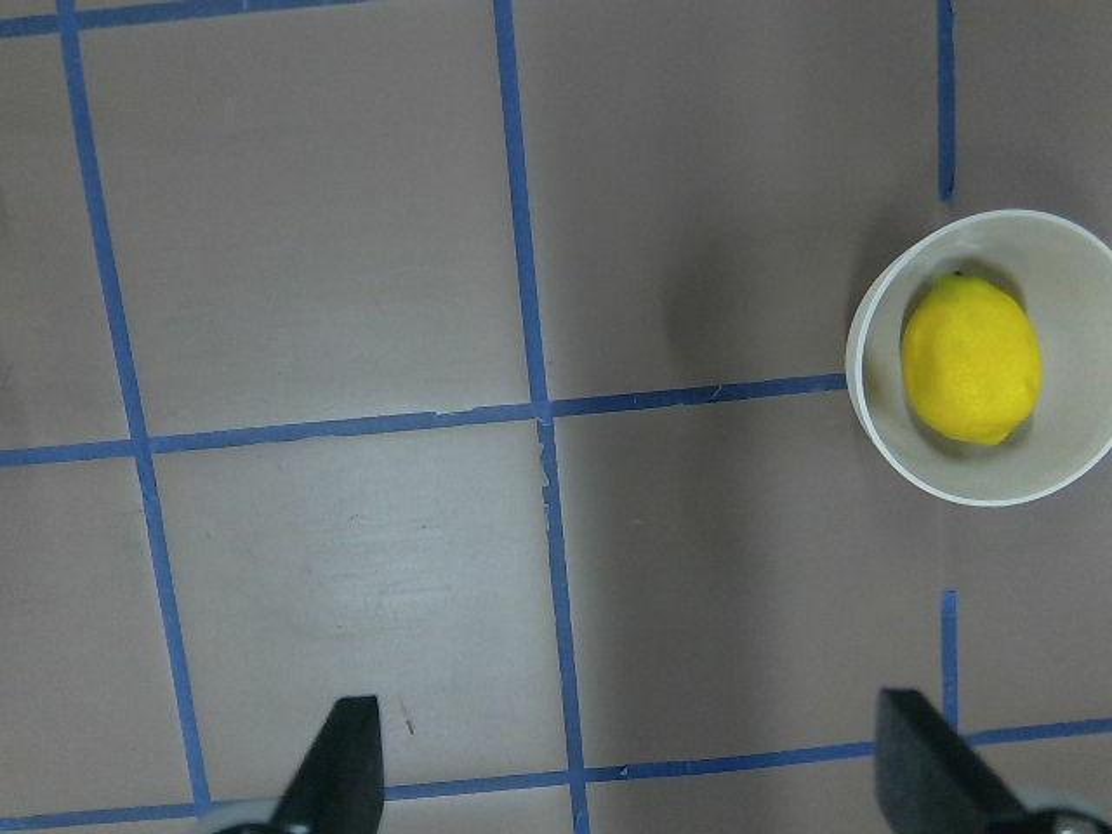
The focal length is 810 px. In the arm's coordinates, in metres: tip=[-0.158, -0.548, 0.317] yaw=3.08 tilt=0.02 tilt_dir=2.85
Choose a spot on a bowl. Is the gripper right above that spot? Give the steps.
Bowl: at (1036, 256)
Where the gripper would land: (575, 453)
Error right in the picture ~ 0.244 m
Error up in the picture ~ 0.108 m
Picture right, in the arm's axes = (cos(yaw), sin(yaw)) = (cos(3.08), sin(3.08)) = (-0.998, 0.062)
Picture up, in the arm's axes = (-sin(yaw), cos(yaw)) = (-0.062, -0.998)
Move = error right * picture right + error up * picture up = 0.244 * (-0.998, 0.062) + 0.108 * (-0.062, -0.998) = (-0.250, -0.093) m
Target = tip + move = (-0.158, -0.548) + (-0.250, -0.093) = (-0.408, -0.641) m
Length of the move = sqrt((-0.250)**2 + (-0.093)**2) = 0.267 m
Lined up (within 0.02 m)? 0.267 >= 0.02, so no
